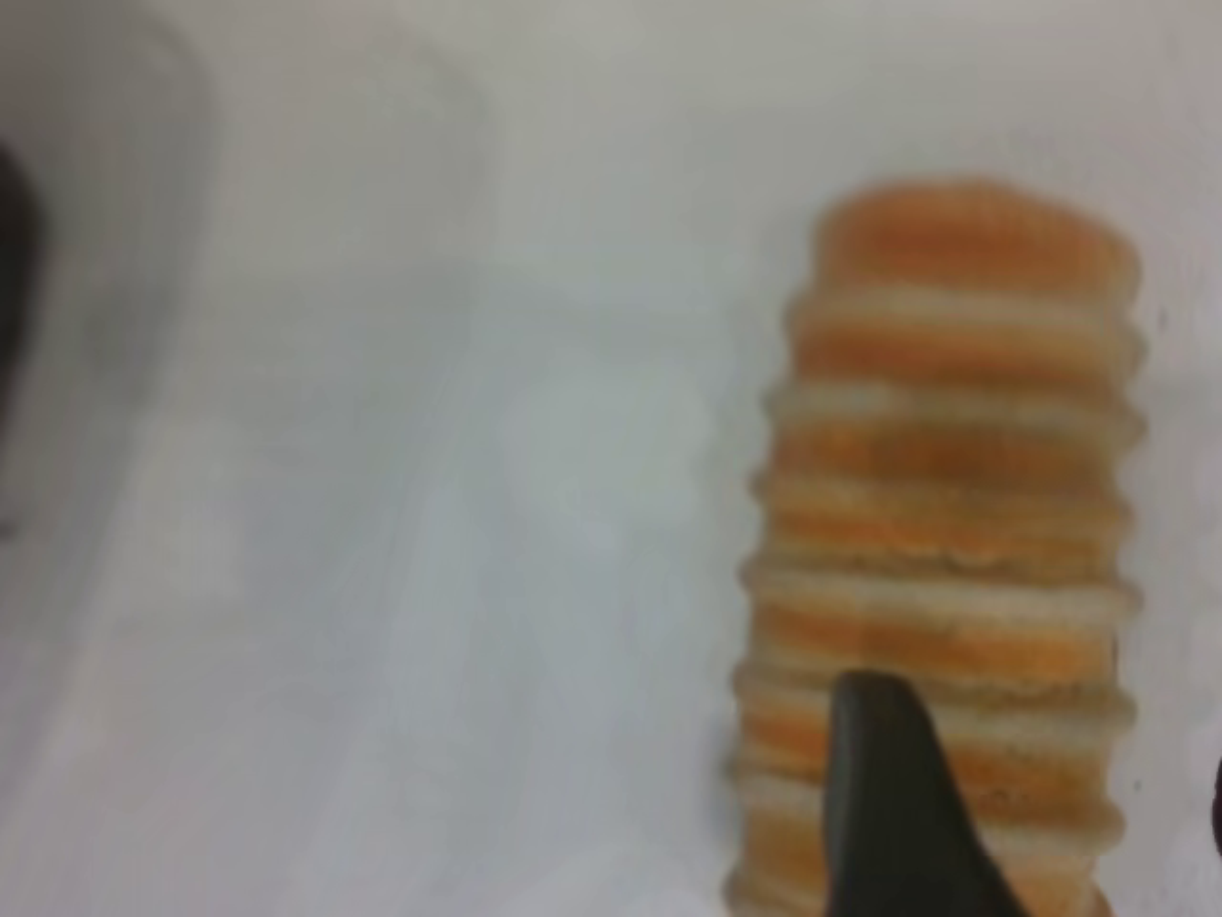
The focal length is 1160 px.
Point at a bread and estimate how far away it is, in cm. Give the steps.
Position in the image: (948, 520)
Edges: (763, 544), (1114, 557)
Span in pixels = sqrt((1114 - 763)^2 + (557 - 544)^2) = 351 px
Real span: about 5.4 cm
Distance from the camera = focal length * real span / span in pixels = 1160 * 5.4 / 351 = 17.8 cm
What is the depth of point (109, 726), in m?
0.253
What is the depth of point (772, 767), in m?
0.184
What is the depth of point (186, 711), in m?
0.250
